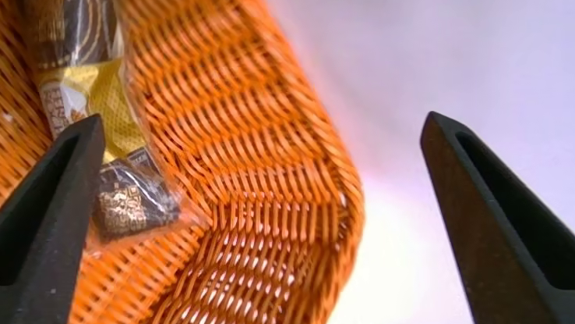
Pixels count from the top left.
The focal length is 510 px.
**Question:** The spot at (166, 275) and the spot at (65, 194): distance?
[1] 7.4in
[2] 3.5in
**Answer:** 1

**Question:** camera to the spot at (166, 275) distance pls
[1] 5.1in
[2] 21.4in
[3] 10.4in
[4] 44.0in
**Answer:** 3

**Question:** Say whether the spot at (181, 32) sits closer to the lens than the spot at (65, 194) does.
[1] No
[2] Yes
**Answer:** 1

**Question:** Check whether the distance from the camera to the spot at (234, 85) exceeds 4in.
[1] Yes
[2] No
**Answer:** 1

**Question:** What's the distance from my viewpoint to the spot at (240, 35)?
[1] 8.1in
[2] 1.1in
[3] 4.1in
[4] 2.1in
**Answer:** 1

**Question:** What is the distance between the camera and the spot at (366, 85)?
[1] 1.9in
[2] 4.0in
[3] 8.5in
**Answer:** 3

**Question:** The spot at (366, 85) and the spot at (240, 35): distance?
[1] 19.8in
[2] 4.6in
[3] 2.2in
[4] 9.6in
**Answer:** 3

